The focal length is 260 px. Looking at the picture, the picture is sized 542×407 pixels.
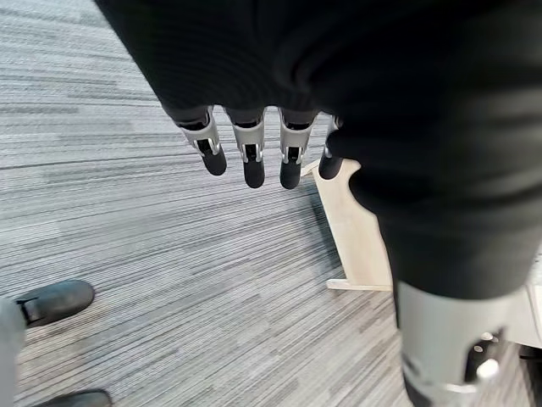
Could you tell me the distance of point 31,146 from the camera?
49.6cm

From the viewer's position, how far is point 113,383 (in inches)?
19.91

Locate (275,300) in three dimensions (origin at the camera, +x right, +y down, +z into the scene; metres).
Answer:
(-0.003, 0.226, 0.734)

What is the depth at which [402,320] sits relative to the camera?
0.227 feet

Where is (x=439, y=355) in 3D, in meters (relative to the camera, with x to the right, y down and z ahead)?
(0.040, 0.033, 0.065)

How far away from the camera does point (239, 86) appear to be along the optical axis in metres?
0.07

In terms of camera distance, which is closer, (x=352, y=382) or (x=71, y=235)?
(x=71, y=235)

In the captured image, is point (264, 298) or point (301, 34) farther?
point (264, 298)

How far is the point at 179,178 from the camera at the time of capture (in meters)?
0.62

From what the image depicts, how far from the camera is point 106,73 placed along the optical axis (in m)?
0.58

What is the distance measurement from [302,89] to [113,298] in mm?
593

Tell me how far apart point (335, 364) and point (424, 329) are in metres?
0.92

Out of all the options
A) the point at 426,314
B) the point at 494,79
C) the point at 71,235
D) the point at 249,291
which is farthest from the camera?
the point at 249,291

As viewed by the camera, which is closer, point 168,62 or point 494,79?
point 494,79

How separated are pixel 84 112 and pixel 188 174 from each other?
23.5 centimetres

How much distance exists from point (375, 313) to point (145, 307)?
2.739 ft

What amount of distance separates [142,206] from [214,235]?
6.77 inches

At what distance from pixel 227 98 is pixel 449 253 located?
0.07 metres

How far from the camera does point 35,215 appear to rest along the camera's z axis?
1.575ft

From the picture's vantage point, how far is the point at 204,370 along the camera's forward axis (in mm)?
604

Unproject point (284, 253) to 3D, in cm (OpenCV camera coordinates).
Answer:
(2.4, 10.2, 77.2)

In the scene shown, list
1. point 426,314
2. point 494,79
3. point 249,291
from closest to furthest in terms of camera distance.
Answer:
point 494,79, point 426,314, point 249,291

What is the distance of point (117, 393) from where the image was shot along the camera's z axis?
507 millimetres
